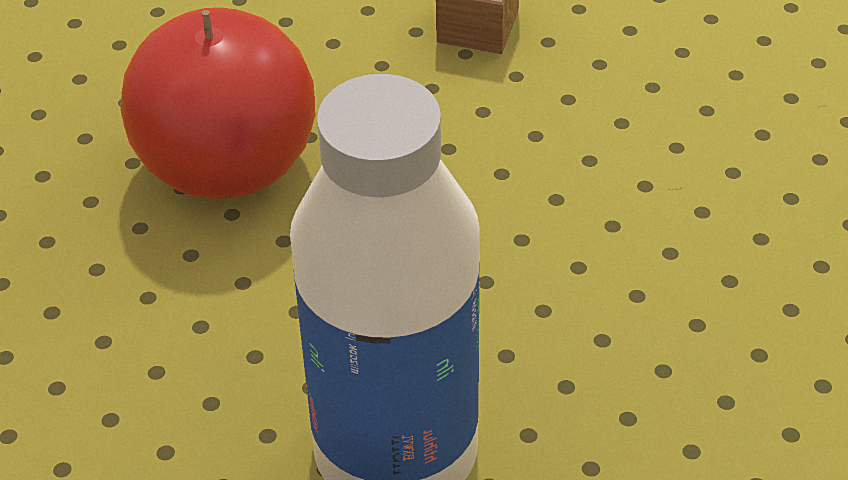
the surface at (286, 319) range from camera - 57.4 cm.
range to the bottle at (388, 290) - 45.2 cm.
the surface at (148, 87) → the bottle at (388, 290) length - 15.7 cm.
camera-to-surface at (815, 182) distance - 61.0 cm.
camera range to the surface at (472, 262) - 46.5 cm.
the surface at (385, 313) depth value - 45.7 cm.
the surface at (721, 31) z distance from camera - 66.1 cm.
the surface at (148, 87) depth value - 57.3 cm.
